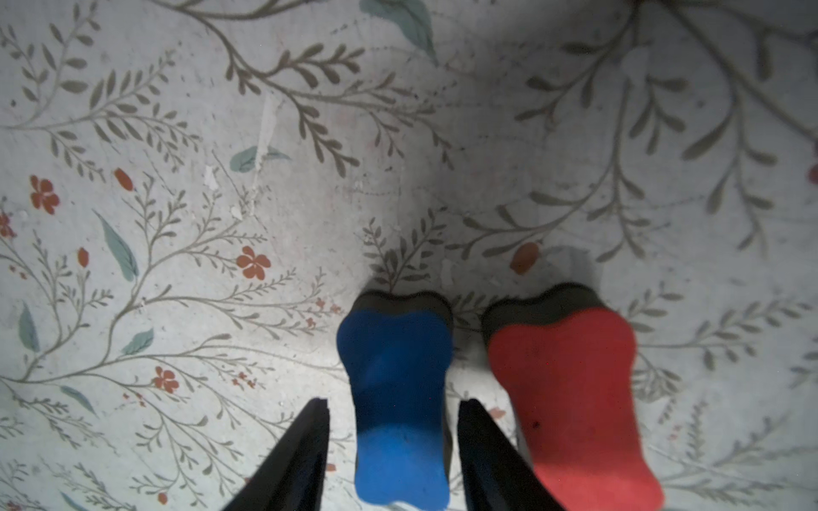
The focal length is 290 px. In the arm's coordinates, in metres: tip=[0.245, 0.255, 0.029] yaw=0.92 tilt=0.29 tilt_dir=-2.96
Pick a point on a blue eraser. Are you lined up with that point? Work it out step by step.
Blue eraser: at (399, 354)
Where the gripper would land: (397, 413)
Offset right in the image: about 0.001 m
Offset up in the image: about 0.021 m
Image right, in the arm's axes = (cos(yaw), sin(yaw)) = (cos(0.92), sin(0.92)) = (0.606, 0.796)
Image up, in the arm's axes = (-sin(yaw), cos(yaw)) = (-0.796, 0.606)
Move = offset right * image right + offset up * image up = 0.001 * (0.606, 0.796) + 0.021 * (-0.796, 0.606) = (-0.016, 0.014) m
Target = tip + move = (0.245, 0.255) + (-0.016, 0.014) = (0.229, 0.269) m
Length of the move = sqrt((-0.016)^2 + 0.014^2) = 0.021 m
Lined up (within 0.02 m)? 0.021 >= 0.02, so no
